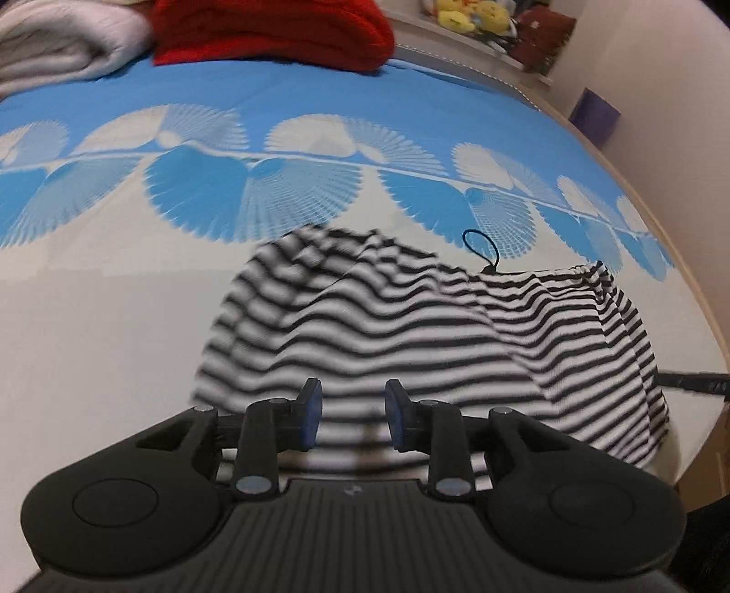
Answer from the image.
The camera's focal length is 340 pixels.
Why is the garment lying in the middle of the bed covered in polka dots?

It has stripes, not polka dots.

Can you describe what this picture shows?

A black gripper is held over a striped garment spread on a bed with a patterned sheet, with folded fabric lying at the far side.

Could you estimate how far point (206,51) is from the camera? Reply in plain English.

Measured from the camera, point (206,51) is 51.1 centimetres away.

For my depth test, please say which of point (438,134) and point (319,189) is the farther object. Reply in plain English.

When point (438,134) and point (319,189) are compared by camera distance, the farther is point (438,134).

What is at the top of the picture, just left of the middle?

It is a piece of folded red fabric, like a blanket.

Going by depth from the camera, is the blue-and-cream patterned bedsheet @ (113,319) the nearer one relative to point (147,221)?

Yes

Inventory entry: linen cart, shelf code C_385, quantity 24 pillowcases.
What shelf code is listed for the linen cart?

C_385

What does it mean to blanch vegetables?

Boil them briefly, then cool them in ice water.

